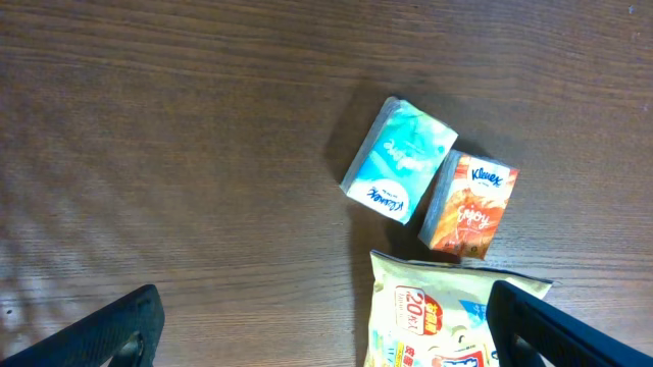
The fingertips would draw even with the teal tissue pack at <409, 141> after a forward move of 0.142 m.
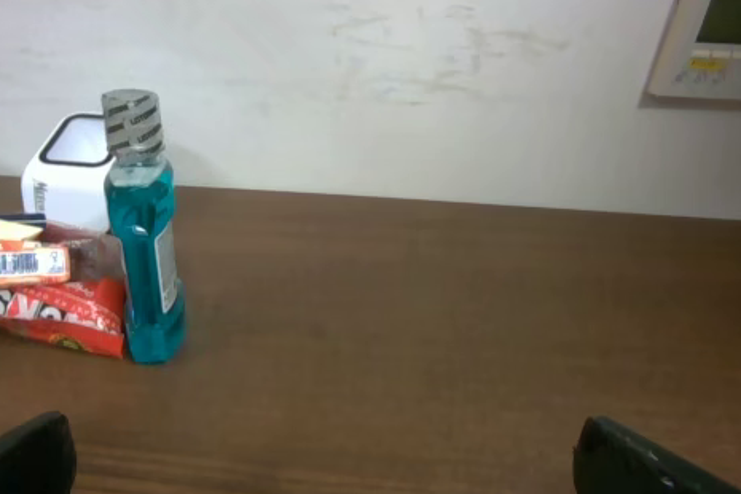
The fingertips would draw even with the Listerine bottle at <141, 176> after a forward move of 0.220 m.
